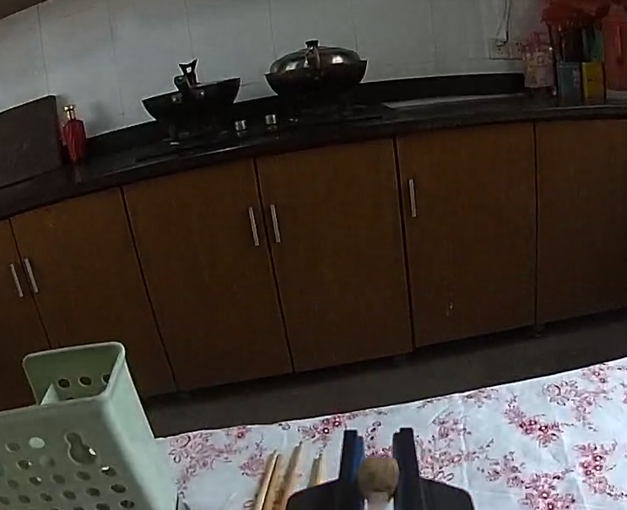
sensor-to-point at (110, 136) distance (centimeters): 185
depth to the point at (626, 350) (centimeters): 144
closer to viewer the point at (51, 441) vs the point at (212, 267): point at (51, 441)
